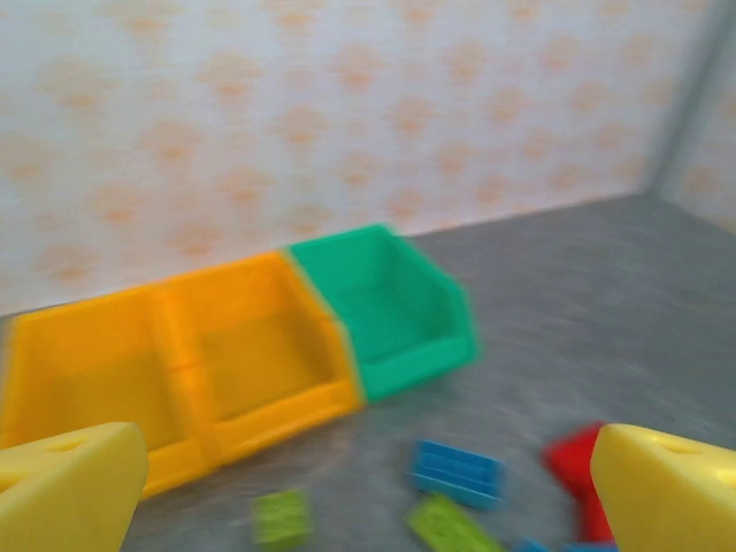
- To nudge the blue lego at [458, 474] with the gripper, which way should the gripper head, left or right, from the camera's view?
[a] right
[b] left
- a
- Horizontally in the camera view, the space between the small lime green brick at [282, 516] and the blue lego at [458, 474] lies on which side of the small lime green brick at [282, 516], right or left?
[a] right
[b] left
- a
